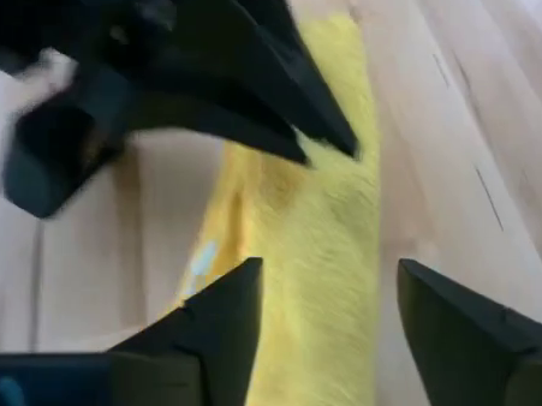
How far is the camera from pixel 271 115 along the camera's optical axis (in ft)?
0.453

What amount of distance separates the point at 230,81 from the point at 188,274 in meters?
0.086

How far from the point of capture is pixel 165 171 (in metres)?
0.194

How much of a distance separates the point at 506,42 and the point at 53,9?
0.237 meters

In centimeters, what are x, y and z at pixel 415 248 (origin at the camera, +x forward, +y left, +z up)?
(17.4, -6.6, -2.1)

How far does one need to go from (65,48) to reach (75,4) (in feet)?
0.044

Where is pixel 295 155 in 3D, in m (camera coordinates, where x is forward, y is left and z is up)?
(0.149, -0.009, 0.018)

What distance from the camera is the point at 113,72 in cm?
12.0

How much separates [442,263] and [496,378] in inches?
4.67

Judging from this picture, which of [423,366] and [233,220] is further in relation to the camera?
[233,220]

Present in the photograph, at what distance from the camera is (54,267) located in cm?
17.5

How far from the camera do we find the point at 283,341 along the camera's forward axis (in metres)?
0.147

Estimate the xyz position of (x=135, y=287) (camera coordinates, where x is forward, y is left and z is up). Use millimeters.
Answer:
(170, 58, -36)

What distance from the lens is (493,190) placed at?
0.184 m

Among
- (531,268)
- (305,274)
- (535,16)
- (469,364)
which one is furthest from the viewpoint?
(535,16)

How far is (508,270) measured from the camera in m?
0.167

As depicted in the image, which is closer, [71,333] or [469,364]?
[469,364]

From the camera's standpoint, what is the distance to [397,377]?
15.1 cm

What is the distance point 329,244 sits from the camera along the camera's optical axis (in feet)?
0.478

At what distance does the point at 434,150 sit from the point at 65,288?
185 millimetres

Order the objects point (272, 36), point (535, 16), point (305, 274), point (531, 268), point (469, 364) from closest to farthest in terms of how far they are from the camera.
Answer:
point (469, 364) → point (272, 36) → point (305, 274) → point (531, 268) → point (535, 16)

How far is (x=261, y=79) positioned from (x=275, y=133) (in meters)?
0.023

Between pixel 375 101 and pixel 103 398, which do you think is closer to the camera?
pixel 103 398
